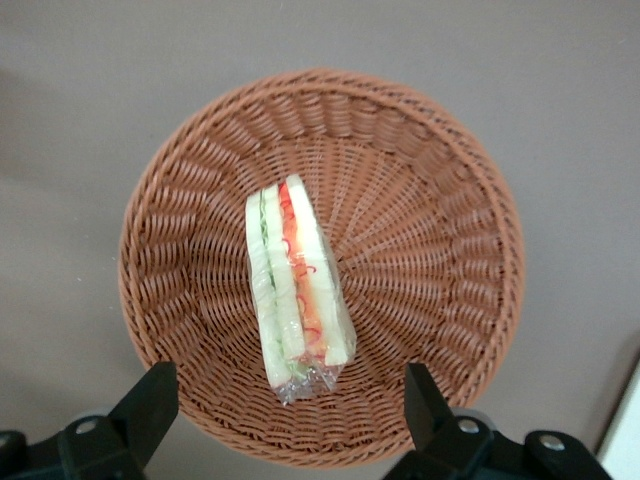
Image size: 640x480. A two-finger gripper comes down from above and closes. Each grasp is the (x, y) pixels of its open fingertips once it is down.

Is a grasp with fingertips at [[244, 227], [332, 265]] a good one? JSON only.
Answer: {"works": false, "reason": "finger_hits_object"}

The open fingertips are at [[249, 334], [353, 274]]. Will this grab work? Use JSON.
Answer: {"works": true}

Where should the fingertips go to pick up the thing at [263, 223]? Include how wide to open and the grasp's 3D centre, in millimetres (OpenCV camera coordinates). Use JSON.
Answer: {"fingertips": [[238, 291], [350, 261]], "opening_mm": 78, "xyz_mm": [-19, 21, 262]}

